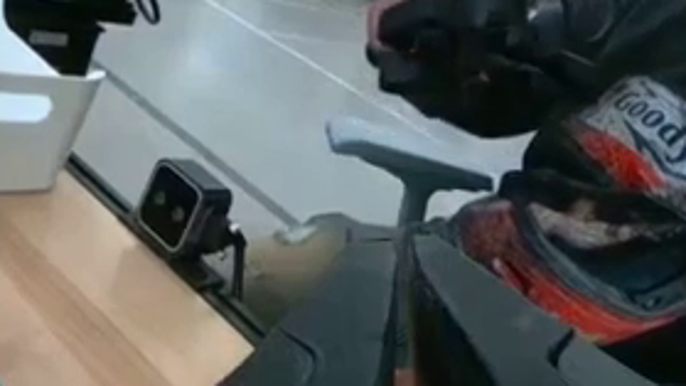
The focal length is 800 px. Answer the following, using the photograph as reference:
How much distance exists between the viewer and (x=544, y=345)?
0.243 feet

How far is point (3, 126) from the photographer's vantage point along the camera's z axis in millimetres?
449

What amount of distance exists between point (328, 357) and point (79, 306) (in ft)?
1.157

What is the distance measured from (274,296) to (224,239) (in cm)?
4.6

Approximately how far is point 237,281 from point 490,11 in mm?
237

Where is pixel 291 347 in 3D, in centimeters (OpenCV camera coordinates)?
(-0.5, 1.4, 7.3)

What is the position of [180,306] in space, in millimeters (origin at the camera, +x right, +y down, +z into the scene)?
(-88, 61, 437)

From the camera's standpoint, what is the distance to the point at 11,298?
0.377 m

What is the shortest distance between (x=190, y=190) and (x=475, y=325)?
41.6 centimetres

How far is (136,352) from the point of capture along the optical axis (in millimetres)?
387

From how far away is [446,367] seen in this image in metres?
0.084

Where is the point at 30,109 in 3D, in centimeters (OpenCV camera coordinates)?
(-18.6, -5.0, 46.6)

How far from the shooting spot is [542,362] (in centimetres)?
7.1

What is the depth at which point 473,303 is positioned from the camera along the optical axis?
8.4 cm

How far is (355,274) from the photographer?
9.2 cm

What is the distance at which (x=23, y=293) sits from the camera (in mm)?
384
